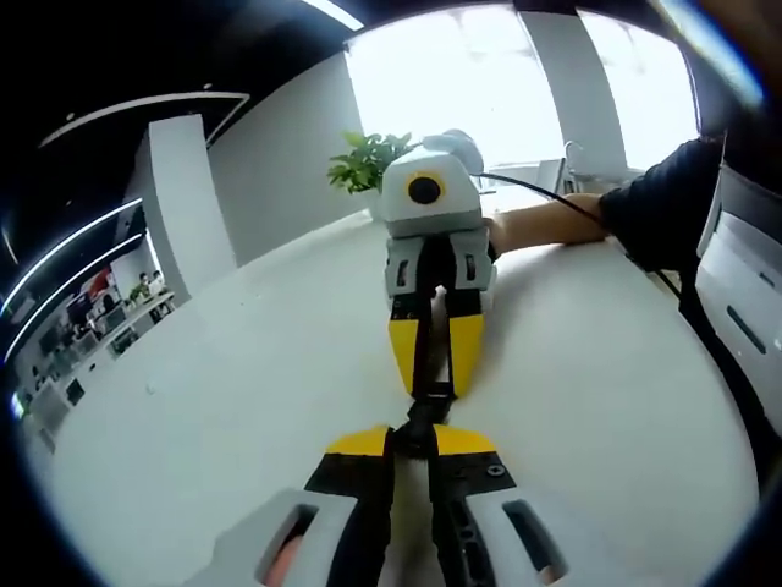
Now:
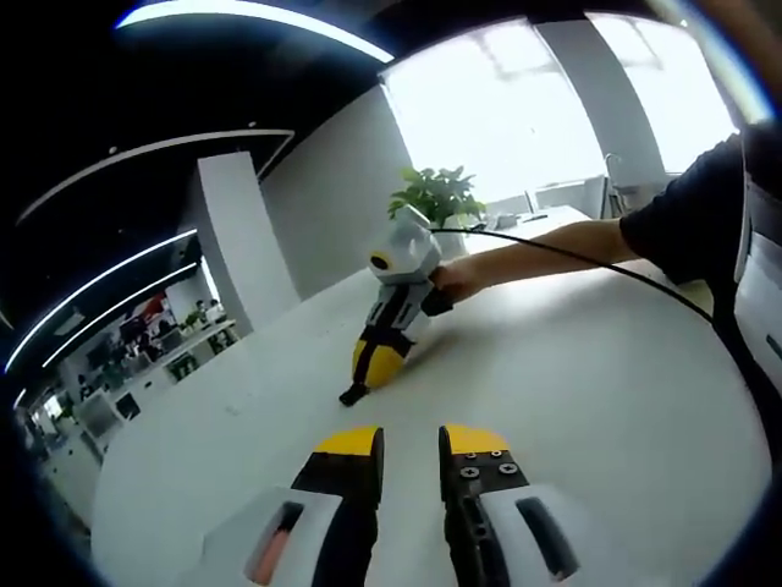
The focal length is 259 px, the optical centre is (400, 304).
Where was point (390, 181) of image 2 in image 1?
[336, 146]
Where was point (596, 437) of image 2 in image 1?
[548, 438]
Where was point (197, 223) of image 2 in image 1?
[143, 191]
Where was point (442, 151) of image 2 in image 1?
[396, 122]
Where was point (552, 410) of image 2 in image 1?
[488, 398]
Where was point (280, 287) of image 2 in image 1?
[221, 257]
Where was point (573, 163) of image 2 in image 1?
[532, 145]
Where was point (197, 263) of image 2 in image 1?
[142, 234]
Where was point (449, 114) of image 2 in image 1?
[408, 86]
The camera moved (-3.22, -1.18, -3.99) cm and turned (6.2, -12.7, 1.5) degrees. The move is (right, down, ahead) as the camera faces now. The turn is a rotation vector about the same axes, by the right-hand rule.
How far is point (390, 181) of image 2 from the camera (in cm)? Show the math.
Match in image 1: (336, 146)
Lens distortion: too large to triangulate
Depth ≈ 287.1 cm
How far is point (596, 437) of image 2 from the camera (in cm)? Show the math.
Match in image 1: (548, 438)
Lens distortion: too large to triangulate
Depth ≈ 11.4 cm
